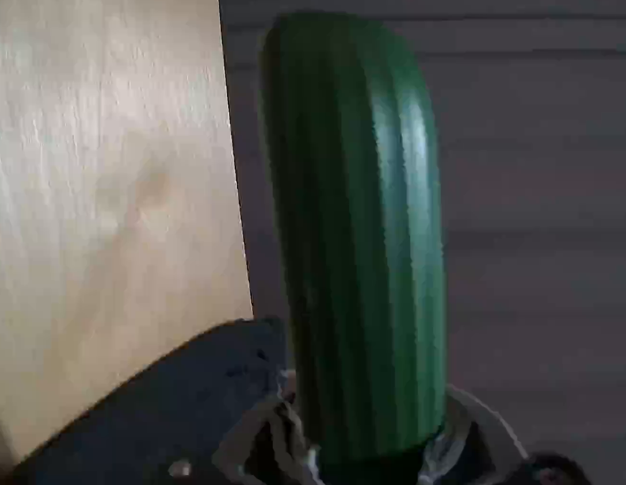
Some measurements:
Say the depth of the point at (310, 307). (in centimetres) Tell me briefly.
I'd estimate 8.0 centimeters.
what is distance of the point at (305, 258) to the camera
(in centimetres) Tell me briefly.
Roughly 7.8 centimeters.
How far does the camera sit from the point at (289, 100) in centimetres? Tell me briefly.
Roughly 7.3 centimeters from the viewpoint.
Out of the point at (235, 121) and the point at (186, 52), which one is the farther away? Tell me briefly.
The point at (235, 121) lies farther out.
